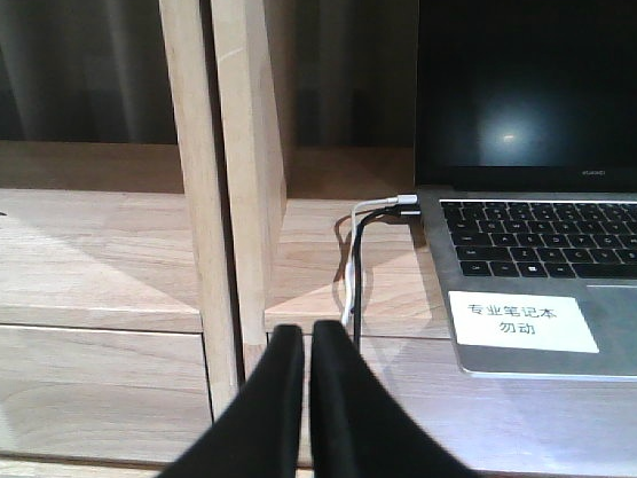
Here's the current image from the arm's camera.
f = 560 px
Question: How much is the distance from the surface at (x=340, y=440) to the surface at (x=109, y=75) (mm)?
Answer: 715

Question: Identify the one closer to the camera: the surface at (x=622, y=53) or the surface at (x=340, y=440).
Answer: surface at (x=340, y=440)

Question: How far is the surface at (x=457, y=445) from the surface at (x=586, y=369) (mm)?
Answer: 144

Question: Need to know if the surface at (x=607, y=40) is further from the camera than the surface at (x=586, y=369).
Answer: Yes

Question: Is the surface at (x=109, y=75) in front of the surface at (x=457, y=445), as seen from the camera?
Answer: No

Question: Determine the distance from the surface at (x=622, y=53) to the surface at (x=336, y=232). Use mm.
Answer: 289

